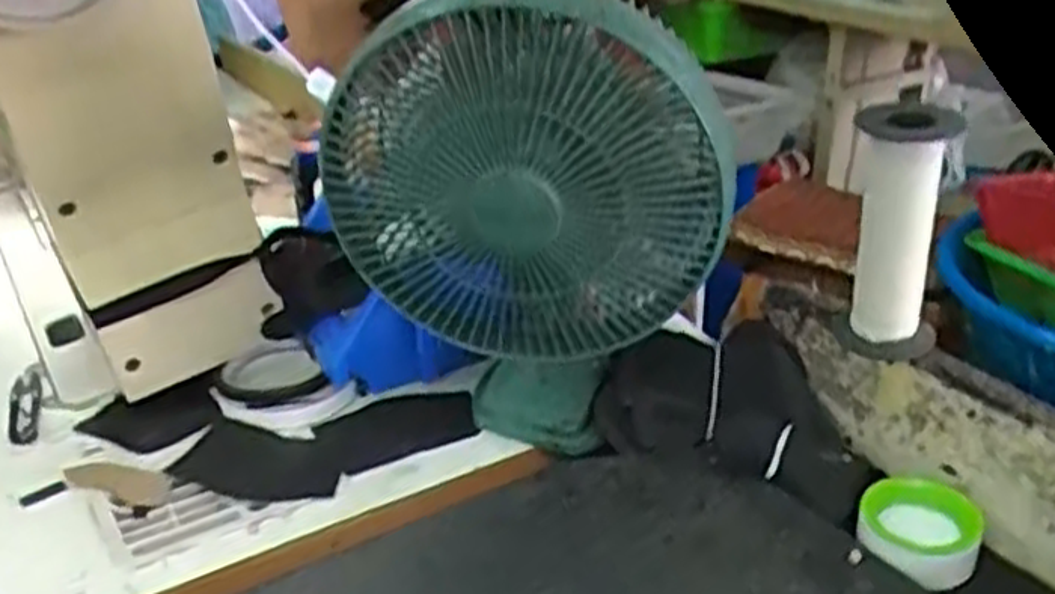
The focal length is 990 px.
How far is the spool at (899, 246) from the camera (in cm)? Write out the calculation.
Endpoints: (914, 100), (880, 359)
Real size ≈ 15.2 cm
Size in the image = √((914 - 880)² + (359 - 100)²) = 261 px
Depth = focal length × real size / size in the image = 990 × 15.2 / 261 = 57.7 cm
